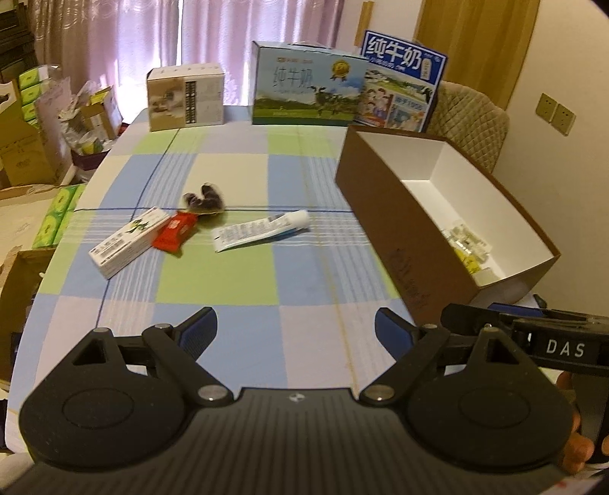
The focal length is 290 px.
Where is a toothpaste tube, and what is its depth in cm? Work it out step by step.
Pixel: (239, 234)
Opposite edges: (213, 241), (308, 215)
Apparent size = √((308 − 213)² + (241 − 215)²) = 98 px
Real size ≈ 13.8 cm
Distance from the camera = focal length × real size / apparent size = 290 × 13.8 / 98 = 40.8 cm
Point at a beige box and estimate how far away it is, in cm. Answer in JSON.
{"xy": [185, 95], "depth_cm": 53.7}
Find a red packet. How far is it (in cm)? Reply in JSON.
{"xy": [176, 231], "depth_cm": 34.7}
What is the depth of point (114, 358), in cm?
6.6
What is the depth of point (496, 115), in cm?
76.9
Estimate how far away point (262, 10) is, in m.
1.104
